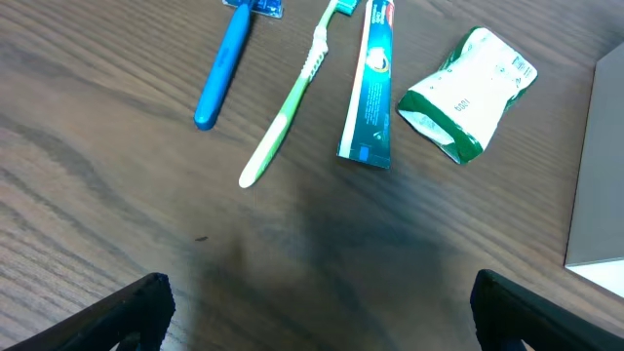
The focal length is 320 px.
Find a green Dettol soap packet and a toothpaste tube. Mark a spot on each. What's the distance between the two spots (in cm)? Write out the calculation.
Green Dettol soap packet: pixel (453, 106), depth ≈ 18.3 cm
Toothpaste tube: pixel (365, 141), depth ≈ 19.1 cm
Gap across the image ≈ 5.4 cm
Depth gap = 19.1 − 18.3 = 0.8 cm
Distance = √(gap across the image² + depth gap²) = √(5.4² + 0.8²) = 5.5 cm
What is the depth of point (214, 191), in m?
0.176
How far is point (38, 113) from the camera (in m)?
0.180
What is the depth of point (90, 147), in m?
0.176
